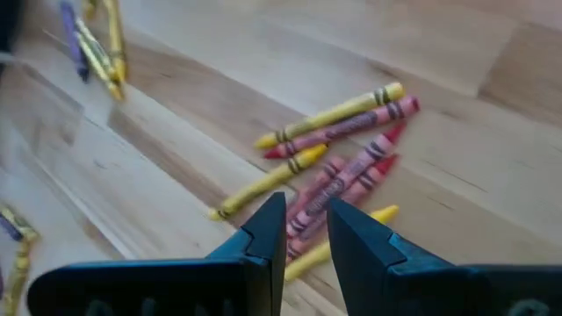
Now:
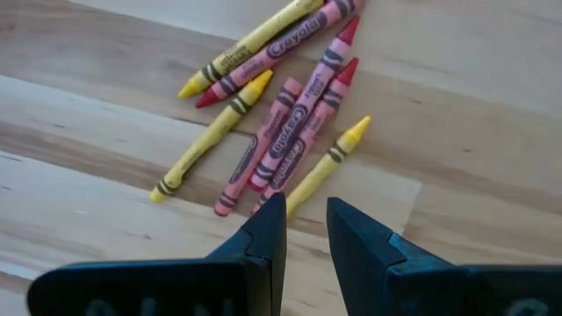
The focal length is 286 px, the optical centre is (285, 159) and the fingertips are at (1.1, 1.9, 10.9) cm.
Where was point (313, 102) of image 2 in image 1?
[351, 179]
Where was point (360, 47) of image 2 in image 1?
[402, 147]
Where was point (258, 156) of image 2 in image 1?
[296, 210]
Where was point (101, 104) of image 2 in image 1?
[203, 136]
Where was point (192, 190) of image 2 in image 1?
[240, 219]
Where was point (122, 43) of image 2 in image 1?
[231, 100]
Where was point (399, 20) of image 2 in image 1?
[441, 134]
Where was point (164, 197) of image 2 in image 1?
[219, 217]
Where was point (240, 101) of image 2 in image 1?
[294, 162]
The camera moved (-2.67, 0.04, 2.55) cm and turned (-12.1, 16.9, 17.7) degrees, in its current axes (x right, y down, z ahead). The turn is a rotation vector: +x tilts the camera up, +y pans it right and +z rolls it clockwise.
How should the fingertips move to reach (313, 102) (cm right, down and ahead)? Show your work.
In image 1: (351, 179)
Lens distortion: small
Corrected for the turn = (351, 179) rotated by (12.1, -16.9, -17.7) degrees = (260, 111)
Disparity in x = 260 - 313 = -53 px
Pixels from centre = 260 - 285 = -25 px
Depth = (focal length · move right - pixels from centre · move ahead) / disparity = (286 · (-2.67) - (-25) · 2.55) / (-53) = (-763.62 - (-63.75)) / (-53) = -699.87 / (-53) = 13.2 cm
Right of the camera = (x - centre x) · depth / focal length = (313 - 285) · 13.2 / 286 = 1.3 cm
Down from the camera = (y - centre y) · depth / focal length = (102 - 159) · 13.2 / 286 = -2.6 cm
From the fingertips = (right, down, depth) - fingertips = (1.3, -2.6, 13.2) - (1.1, 1.9, 10.9) = (0.2, -4.5, 2.3) cm
Is that point where the fingertips would close? no
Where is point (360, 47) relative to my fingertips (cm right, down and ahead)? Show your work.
In image 1: (402, 147)
Lens distortion: small
Corrected for the turn = (402, 147) rotated by (12.1, -16.9, -17.7) degrees = (298, 67)
Disparity in x = 298 - 360 = -62 px
Pixels from centre = 298 - 285 = 13 px
Depth = (focal length · move right - pixels from centre · move ahead) / disparity = (286 · (-2.67) - 13 · 2.55) / (-62) = (-763.62 - 33.15) / (-62) = -796.77 / (-62) = 12.9 cm
Right of the camera = (x - centre x) · depth / focal length = (360 - 285) · 12.9 / 286 = 3.4 cm
Down from the camera = (y - centre y) · depth / focal length = (47 - 159) · 12.9 / 286 = -5.1 cm
From the fingertips = (right, down, depth) - fingertips = (3.4, -5.1, 12.9) - (1.1, 1.9, 10.9) = (2.3, -7.0, 2.0) cm
Is that point where the fingertips would close? no
